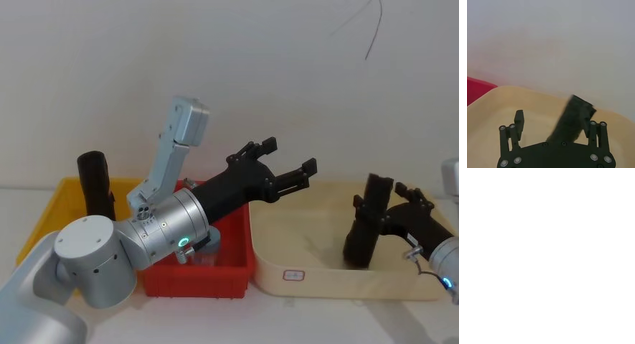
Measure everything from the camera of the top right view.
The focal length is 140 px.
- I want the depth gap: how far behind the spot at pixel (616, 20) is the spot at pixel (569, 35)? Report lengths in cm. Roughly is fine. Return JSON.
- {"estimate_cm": 6}
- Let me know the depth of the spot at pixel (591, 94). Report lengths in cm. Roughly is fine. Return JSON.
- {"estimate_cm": 40}
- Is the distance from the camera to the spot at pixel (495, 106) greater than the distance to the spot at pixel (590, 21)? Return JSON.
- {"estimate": true}
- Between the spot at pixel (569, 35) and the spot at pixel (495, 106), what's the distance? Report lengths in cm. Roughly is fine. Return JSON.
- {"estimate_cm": 27}
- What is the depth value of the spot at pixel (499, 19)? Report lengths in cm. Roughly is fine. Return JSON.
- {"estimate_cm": 38}
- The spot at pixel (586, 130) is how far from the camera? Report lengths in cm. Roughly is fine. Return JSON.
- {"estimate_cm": 15}
